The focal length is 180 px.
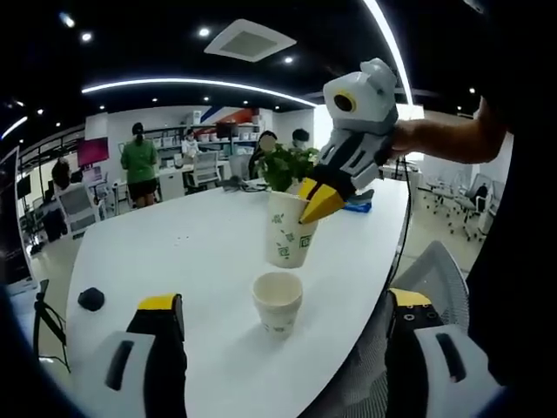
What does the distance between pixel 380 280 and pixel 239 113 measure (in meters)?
6.871

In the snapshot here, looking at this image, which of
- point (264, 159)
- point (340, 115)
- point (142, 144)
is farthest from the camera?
point (142, 144)

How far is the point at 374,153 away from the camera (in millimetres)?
168

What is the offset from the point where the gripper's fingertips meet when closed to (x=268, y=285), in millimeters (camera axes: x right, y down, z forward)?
(-18, 63, 132)

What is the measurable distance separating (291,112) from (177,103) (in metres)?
4.196

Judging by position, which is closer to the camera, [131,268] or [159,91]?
[131,268]

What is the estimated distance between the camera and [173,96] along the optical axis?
367.6cm

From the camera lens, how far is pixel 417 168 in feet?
8.747

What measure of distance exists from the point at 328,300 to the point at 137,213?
1036 mm

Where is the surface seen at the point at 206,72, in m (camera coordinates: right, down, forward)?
(-1.677, -3.000, 2.999)

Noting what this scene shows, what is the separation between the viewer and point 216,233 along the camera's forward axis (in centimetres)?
62.9

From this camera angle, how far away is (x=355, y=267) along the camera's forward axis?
44.1 cm

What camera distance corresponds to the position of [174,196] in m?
2.586

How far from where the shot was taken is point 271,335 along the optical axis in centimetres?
26.5

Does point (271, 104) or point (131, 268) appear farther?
point (271, 104)

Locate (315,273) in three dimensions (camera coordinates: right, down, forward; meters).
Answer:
(0.081, 0.160, 0.429)

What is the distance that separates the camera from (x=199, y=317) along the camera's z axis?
0.945ft

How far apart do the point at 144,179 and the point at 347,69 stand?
463.9 centimetres

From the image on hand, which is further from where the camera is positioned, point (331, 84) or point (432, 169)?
point (432, 169)

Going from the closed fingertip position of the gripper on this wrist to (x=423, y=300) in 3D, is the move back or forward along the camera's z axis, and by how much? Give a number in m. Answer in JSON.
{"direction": "back", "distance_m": 0.053}

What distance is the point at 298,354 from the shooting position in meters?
0.227

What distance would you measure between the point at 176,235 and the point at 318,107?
657.2 cm

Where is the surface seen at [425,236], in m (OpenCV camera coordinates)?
(2.072, 0.404, 2.070)

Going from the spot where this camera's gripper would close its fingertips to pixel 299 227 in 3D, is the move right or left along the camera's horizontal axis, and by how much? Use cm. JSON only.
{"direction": "right", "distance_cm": 2.1}

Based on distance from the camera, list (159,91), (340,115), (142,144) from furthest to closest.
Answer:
(159,91) → (142,144) → (340,115)

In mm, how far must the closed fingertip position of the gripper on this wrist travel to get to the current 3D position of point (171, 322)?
79

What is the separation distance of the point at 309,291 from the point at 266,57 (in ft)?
13.498
